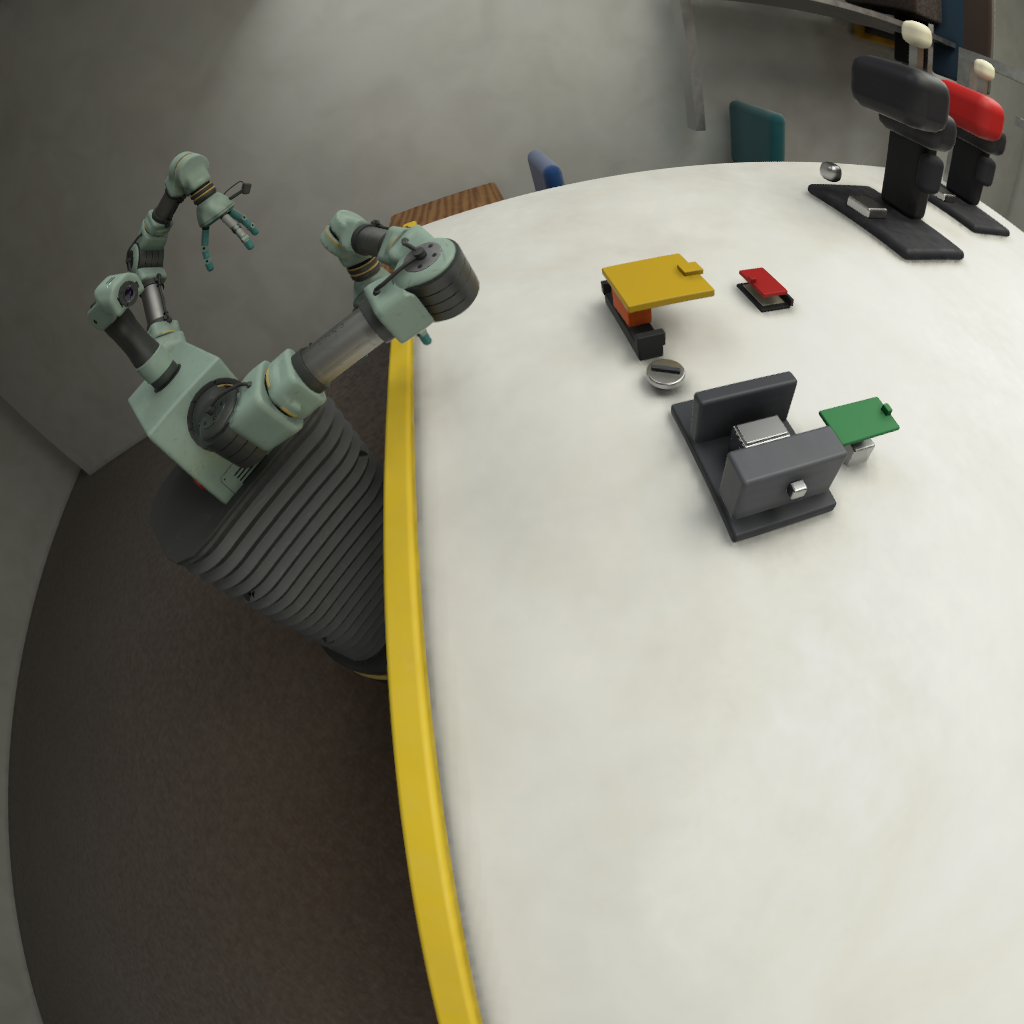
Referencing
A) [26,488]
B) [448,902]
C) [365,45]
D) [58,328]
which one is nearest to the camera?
[448,902]

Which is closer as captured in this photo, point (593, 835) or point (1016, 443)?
point (593, 835)

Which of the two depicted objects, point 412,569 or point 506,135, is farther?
point 506,135

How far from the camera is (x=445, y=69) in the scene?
1472mm

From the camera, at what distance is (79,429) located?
268.5cm

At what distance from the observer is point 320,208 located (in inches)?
78.68

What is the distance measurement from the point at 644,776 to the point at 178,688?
215.4cm

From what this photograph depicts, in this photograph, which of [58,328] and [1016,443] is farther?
[58,328]

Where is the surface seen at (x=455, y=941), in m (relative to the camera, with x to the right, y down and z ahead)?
(-0.068, 0.515, 0.368)

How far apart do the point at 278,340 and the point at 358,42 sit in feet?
6.50

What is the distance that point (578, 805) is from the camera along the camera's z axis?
460mm

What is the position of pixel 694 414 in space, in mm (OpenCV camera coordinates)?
(265, -142, 613)

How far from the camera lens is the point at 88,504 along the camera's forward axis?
9.324 feet

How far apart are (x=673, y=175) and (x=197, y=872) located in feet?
11.04

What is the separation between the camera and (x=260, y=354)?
8.901 ft

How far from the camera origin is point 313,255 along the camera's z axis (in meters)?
2.23

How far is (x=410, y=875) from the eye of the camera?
0.42 metres

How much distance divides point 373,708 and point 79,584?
295.2 centimetres

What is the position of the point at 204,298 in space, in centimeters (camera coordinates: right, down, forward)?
(-198.7, -137.9, 223.6)

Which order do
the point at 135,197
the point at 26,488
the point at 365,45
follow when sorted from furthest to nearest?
the point at 26,488 → the point at 135,197 → the point at 365,45

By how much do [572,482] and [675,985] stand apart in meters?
0.73

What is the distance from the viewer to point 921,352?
651 mm

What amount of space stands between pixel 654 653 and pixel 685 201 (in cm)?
137.8
